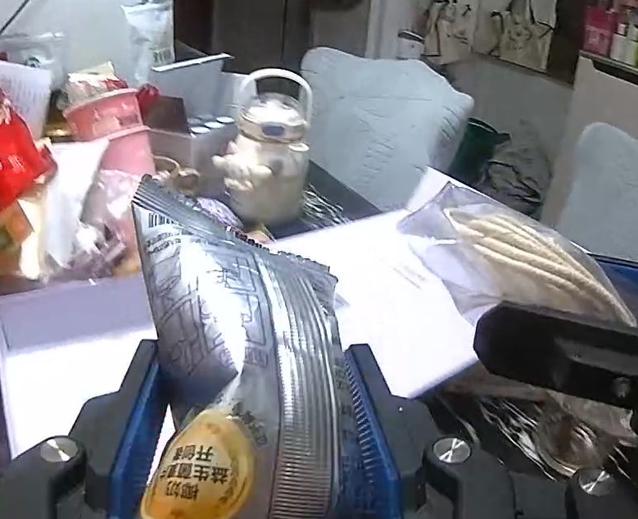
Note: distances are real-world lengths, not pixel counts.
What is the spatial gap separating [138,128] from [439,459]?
1.611 feet

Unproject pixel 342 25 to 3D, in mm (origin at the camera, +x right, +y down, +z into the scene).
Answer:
(140, -1125, 2260)

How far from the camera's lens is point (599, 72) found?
5.071ft

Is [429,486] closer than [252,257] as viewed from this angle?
Yes

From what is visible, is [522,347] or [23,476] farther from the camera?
[522,347]

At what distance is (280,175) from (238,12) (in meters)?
3.338

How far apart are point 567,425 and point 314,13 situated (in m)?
2.632

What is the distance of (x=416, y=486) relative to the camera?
3.08 inches

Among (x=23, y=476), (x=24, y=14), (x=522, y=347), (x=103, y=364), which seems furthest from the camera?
(x=24, y=14)

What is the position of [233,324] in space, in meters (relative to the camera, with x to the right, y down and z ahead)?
(-0.017, 0.013, 0.098)

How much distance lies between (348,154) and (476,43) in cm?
182.1

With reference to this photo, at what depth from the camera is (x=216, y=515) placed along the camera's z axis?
0.072 meters

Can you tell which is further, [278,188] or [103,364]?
[278,188]

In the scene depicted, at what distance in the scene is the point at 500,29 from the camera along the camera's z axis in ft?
7.521

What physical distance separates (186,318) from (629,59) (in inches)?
75.47

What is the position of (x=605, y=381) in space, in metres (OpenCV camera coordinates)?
(0.062, 0.027, 0.093)

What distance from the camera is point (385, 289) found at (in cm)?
43.7

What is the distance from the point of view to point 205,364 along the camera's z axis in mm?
94

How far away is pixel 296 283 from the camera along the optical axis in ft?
0.375

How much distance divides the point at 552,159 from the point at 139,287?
2087mm

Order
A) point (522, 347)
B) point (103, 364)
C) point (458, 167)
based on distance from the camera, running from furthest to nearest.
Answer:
1. point (458, 167)
2. point (103, 364)
3. point (522, 347)

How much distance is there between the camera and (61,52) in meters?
0.522

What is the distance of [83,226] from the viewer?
16.82 inches
